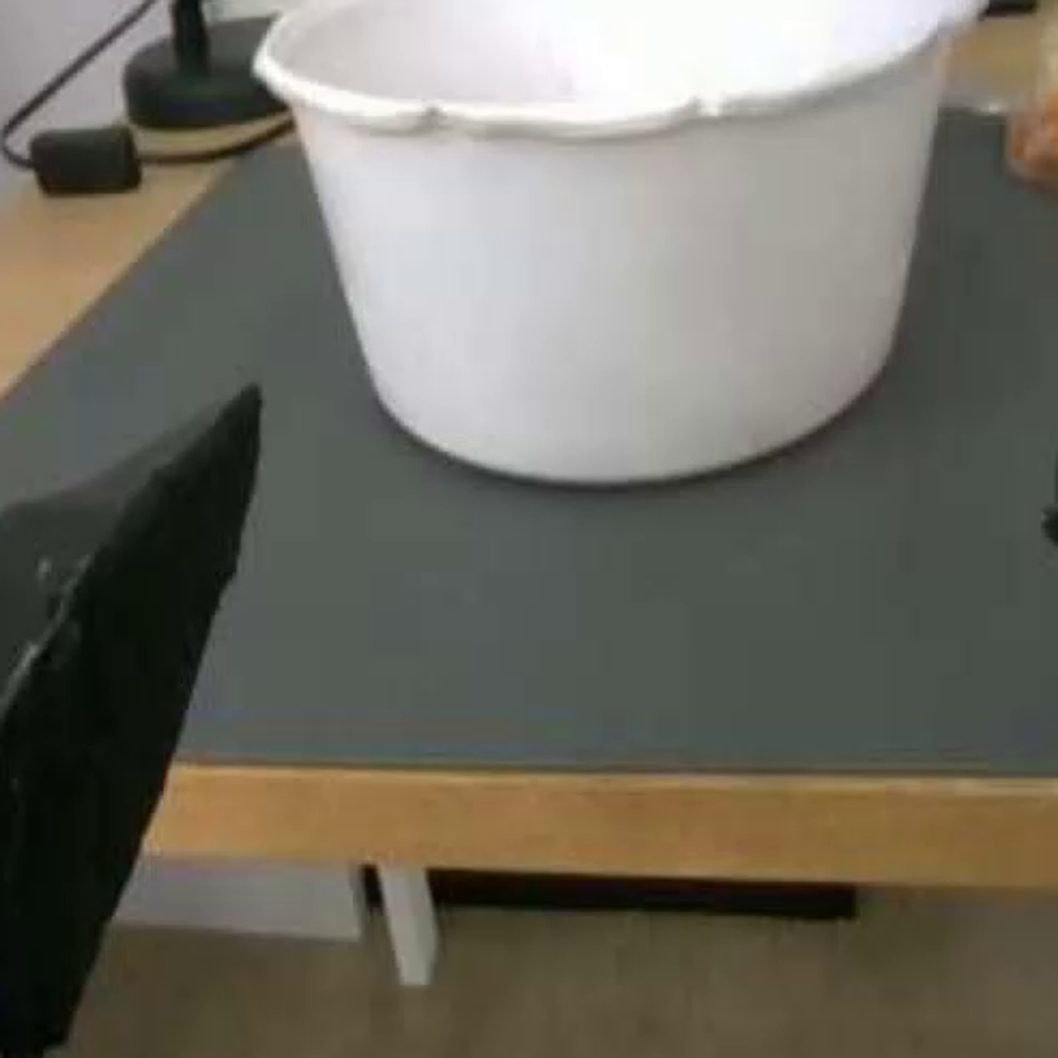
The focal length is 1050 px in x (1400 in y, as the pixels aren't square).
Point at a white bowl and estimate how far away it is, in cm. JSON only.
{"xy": [616, 153], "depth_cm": 24.9}
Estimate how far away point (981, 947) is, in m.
1.088
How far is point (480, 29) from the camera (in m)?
0.422
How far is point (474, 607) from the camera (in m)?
0.276
